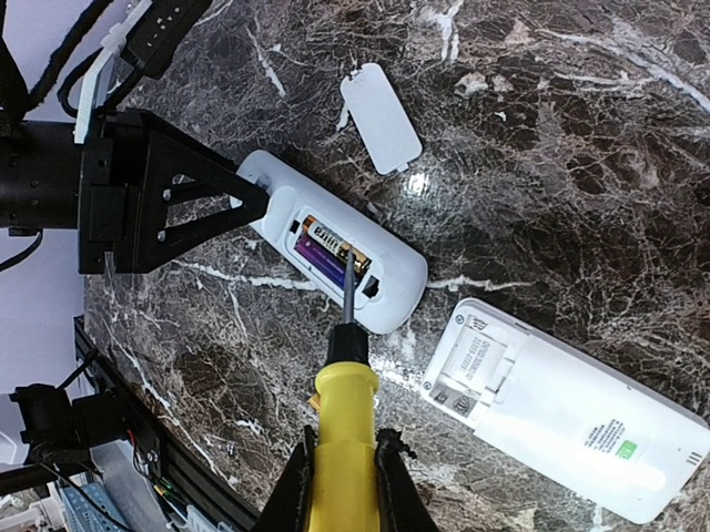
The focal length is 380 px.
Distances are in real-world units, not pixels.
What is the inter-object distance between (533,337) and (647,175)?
86mm

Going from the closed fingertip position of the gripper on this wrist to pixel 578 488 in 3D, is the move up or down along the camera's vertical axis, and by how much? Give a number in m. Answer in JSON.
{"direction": "down", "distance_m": 0.045}

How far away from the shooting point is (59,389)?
0.34 meters

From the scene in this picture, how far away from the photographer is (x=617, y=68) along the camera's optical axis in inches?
4.82

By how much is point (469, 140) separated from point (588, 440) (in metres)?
0.14

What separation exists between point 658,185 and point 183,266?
0.32m

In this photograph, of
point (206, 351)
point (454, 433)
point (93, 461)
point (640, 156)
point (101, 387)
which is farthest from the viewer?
point (93, 461)

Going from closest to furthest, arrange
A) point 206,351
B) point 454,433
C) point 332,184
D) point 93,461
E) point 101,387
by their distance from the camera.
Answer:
point 454,433 → point 332,184 → point 206,351 → point 101,387 → point 93,461

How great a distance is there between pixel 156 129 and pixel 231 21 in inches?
5.60

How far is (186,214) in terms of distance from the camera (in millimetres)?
296

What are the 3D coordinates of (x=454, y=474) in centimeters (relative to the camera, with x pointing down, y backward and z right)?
(11.1, -17.7, 5.9)

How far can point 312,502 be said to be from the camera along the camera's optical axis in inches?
2.67

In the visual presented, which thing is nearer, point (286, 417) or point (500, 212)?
point (500, 212)

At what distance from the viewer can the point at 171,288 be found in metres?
0.32

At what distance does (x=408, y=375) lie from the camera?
190 mm

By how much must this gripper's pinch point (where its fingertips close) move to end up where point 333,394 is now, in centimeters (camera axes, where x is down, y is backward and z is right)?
(-1.7, -0.6, -0.3)

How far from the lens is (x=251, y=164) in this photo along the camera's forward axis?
22.5cm

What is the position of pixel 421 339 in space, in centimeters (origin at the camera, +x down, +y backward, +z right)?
(3.7, -18.6, 3.8)

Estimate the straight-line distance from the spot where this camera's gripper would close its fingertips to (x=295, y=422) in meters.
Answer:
0.16

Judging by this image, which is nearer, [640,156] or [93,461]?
[640,156]

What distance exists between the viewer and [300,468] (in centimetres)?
7.7

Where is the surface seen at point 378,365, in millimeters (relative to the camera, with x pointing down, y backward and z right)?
(53, -200, 19)

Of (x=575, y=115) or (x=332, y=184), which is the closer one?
(x=575, y=115)

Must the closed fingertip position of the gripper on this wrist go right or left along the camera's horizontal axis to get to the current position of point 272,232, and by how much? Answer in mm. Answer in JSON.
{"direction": "left", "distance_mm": 41}

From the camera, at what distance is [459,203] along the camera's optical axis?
0.17 metres

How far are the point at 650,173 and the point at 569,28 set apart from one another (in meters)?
0.08

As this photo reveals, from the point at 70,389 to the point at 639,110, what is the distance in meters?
0.75
